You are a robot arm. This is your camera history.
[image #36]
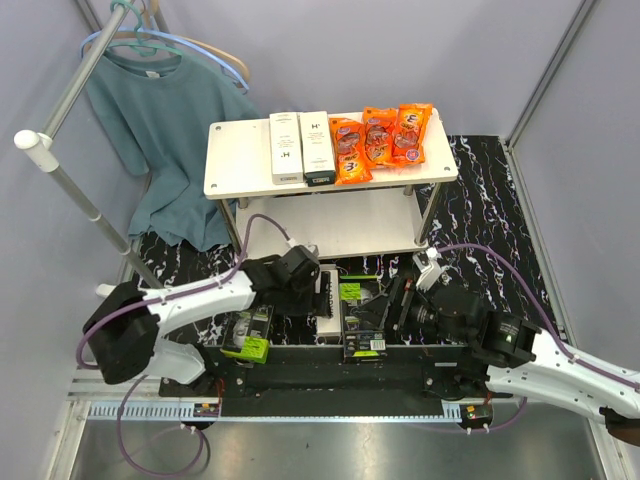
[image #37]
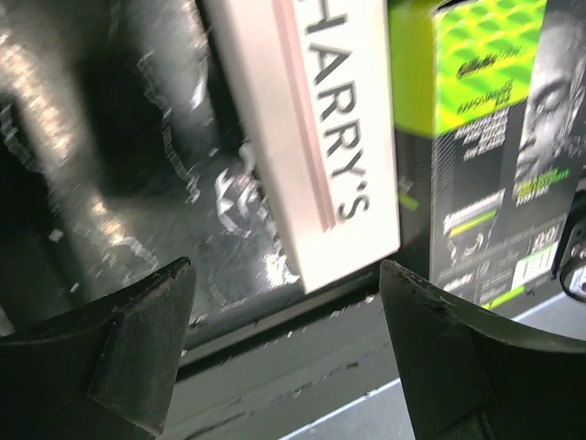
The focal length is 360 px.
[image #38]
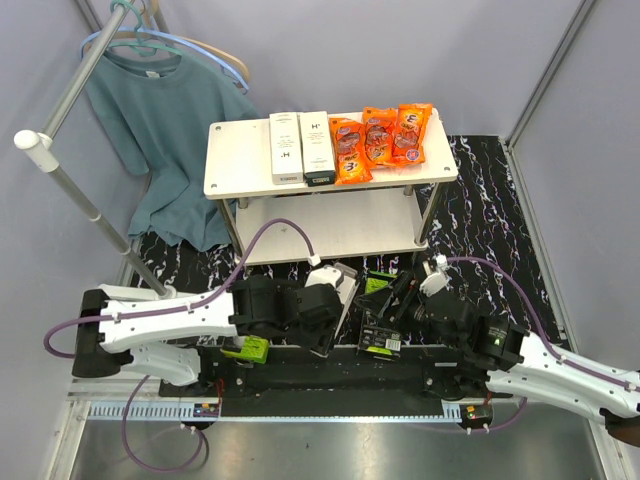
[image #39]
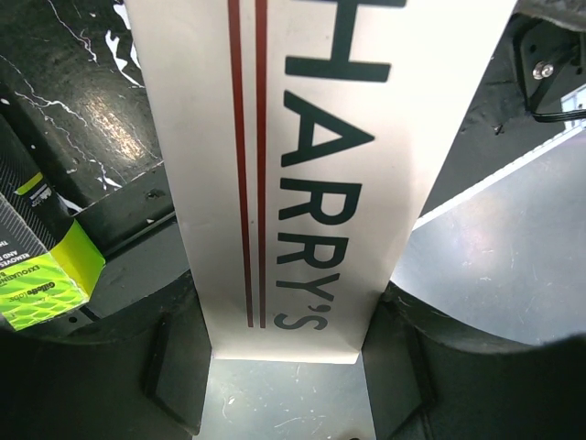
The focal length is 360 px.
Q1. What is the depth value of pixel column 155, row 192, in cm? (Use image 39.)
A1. Around 27.8 cm

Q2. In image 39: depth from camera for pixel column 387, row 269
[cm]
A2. Around 9.5 cm

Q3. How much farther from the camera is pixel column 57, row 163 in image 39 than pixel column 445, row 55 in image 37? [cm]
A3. 12.5 cm

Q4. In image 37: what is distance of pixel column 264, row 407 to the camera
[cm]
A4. Around 27.3 cm

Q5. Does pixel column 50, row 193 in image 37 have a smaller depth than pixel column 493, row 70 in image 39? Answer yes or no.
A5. Yes

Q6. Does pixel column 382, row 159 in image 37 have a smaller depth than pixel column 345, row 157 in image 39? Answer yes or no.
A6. No

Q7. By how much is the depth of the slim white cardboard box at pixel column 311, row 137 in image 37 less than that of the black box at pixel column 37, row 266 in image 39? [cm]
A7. 7.8 cm

